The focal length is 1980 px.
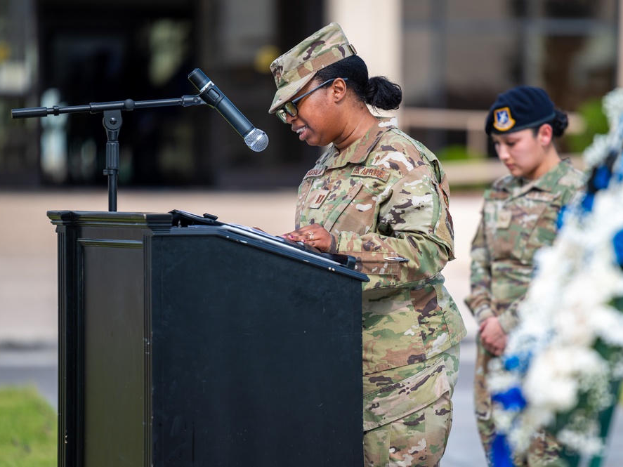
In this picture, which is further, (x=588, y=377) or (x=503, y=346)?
(x=503, y=346)

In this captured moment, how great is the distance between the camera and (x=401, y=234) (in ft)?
17.6

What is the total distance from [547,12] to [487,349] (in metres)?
23.7

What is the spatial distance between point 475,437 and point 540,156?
453 centimetres

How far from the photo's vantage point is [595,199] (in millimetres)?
3086

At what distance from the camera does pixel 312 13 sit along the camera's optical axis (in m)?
30.2

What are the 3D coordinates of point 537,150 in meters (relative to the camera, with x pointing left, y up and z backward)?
(-0.90, 0.33, -7.88)

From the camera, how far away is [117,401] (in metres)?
4.85

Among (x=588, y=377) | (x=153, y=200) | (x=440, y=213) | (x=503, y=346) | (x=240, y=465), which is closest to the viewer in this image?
(x=588, y=377)

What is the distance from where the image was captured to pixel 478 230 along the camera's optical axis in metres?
8.36

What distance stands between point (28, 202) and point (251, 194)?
348cm

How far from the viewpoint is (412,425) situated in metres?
5.50

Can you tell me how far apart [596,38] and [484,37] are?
80.9 inches

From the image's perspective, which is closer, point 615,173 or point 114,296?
point 615,173

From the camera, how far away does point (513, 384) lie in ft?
10.2

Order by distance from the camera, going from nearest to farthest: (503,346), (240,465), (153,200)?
(240,465) → (503,346) → (153,200)

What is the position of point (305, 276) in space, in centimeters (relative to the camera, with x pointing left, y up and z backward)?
(1, -10, -467)

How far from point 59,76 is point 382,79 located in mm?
27385

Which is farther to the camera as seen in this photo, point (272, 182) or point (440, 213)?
point (272, 182)

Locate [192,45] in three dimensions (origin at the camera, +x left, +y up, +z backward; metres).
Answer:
(1.94, 3.07, -32.35)

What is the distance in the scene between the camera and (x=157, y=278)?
436 cm

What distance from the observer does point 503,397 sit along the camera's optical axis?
3.16 metres

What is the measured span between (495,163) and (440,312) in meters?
23.8
